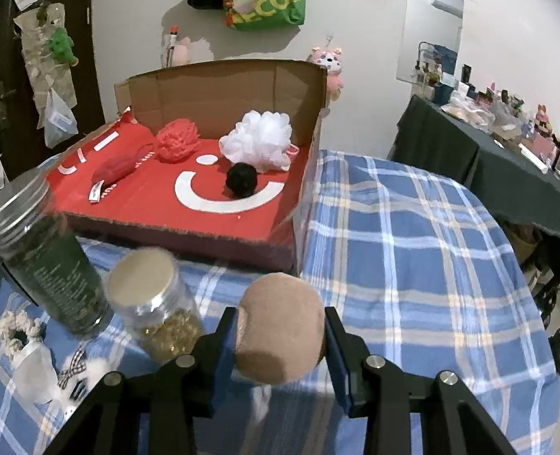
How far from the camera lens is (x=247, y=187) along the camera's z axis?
0.882 ft

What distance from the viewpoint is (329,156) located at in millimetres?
359

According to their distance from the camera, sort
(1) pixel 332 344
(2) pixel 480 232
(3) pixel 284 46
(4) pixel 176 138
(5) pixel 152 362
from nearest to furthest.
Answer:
1. (1) pixel 332 344
2. (5) pixel 152 362
3. (2) pixel 480 232
4. (4) pixel 176 138
5. (3) pixel 284 46

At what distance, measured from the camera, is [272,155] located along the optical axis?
0.980 ft

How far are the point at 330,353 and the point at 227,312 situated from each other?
0.05m

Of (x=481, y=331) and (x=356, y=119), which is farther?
(x=356, y=119)

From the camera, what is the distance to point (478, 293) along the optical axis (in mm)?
186

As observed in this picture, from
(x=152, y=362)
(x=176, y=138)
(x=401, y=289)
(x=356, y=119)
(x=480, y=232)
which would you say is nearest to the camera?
(x=152, y=362)

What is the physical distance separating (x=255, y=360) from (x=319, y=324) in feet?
0.10

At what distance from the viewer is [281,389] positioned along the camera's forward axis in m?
0.13

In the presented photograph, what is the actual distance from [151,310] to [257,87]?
350 millimetres

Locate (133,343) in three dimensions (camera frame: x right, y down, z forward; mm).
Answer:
(-108, 83, 149)

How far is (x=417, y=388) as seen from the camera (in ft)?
0.20

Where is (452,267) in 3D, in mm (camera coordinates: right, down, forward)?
(174, 36, 211)

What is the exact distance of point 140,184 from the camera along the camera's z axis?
301mm

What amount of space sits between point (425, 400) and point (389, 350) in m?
0.10

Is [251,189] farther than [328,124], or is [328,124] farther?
[328,124]

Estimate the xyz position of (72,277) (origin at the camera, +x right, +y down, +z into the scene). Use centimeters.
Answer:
(-13.7, 2.9, 12.3)

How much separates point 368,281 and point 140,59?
5.221ft

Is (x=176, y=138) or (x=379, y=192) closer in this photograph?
(x=379, y=192)

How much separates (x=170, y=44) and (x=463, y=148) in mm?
1300

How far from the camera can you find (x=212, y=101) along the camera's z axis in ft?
1.20

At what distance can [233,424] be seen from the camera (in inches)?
4.45
